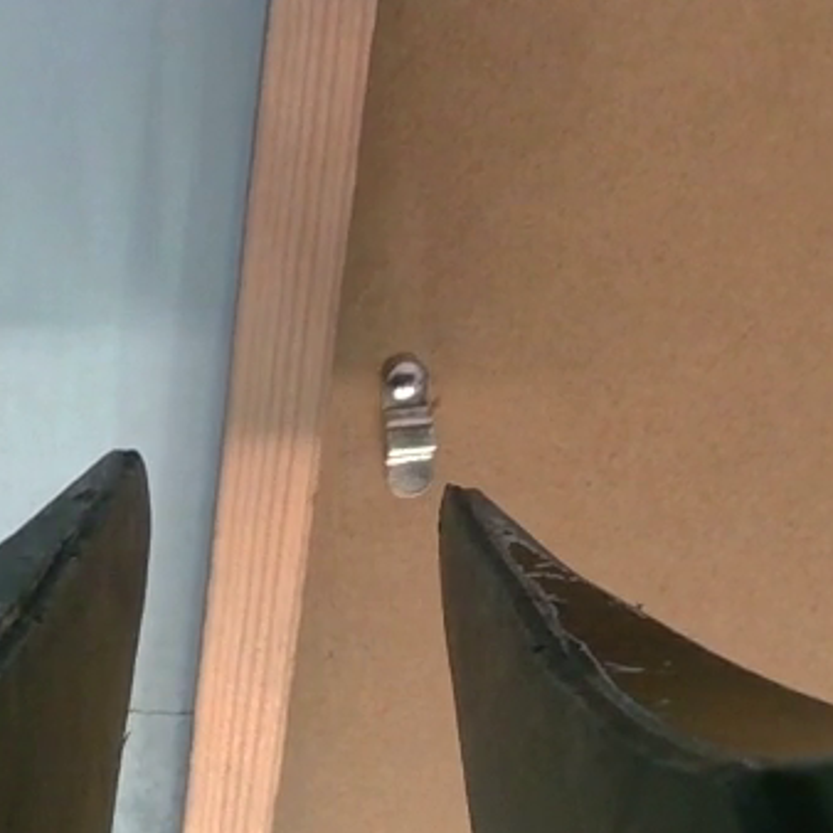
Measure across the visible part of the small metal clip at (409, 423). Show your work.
Actual span ~ 2.5 cm
Endpoints: (409, 356), (409, 496)
Apparent span = 496 - 356 = 140 px
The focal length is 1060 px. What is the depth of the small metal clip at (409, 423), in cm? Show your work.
Depth = focal length * actual span / apparent span = 1060 * 2.5 / 140 = 18.9 cm
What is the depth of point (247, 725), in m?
0.19
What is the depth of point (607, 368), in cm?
18.1
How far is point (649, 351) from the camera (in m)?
0.18
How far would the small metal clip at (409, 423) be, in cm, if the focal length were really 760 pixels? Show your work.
Depth = focal length * actual span / apparent span = 760 * 2.5 / 140 = 13.6 cm
